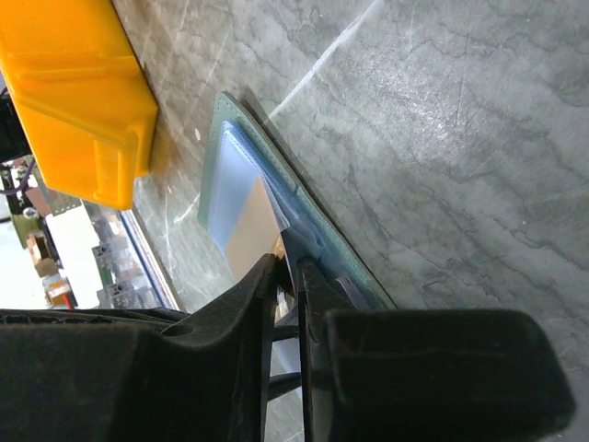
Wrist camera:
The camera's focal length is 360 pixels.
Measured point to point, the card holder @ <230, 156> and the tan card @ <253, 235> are 4cm apart.
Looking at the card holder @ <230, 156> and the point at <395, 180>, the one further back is the card holder @ <230, 156>.
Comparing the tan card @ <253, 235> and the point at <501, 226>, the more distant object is the tan card @ <253, 235>.
